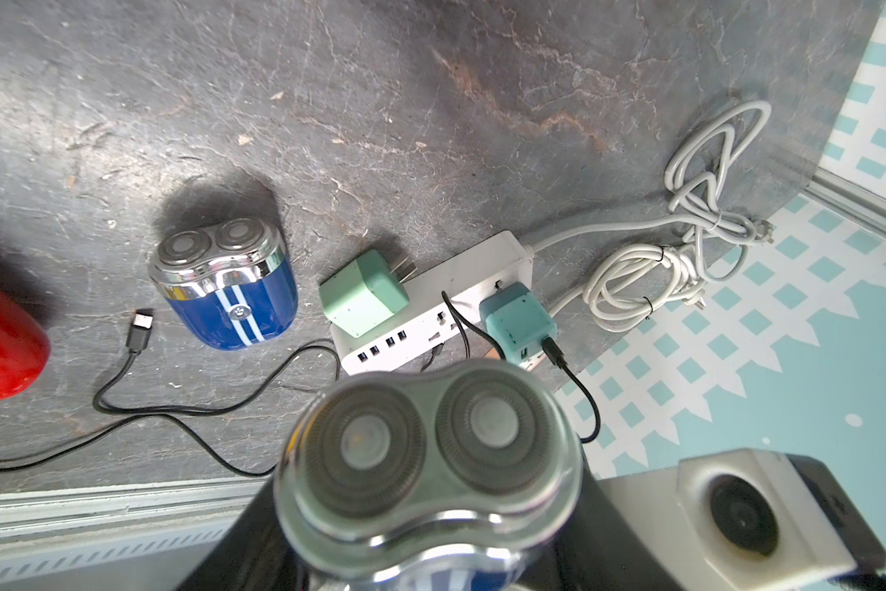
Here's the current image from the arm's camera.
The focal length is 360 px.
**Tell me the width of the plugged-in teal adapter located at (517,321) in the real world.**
I'd say 4.1 cm.

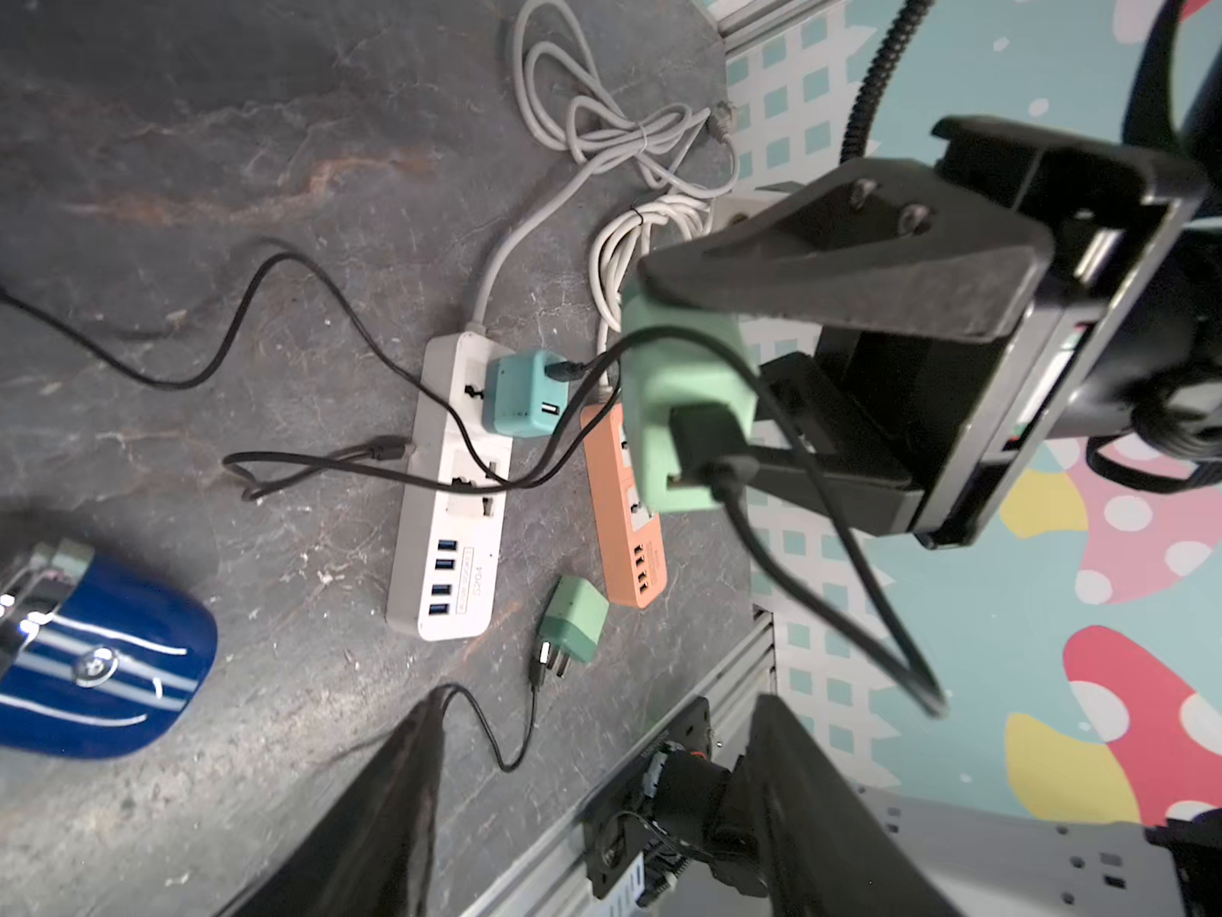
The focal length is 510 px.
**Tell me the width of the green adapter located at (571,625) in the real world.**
I'd say 4.4 cm.

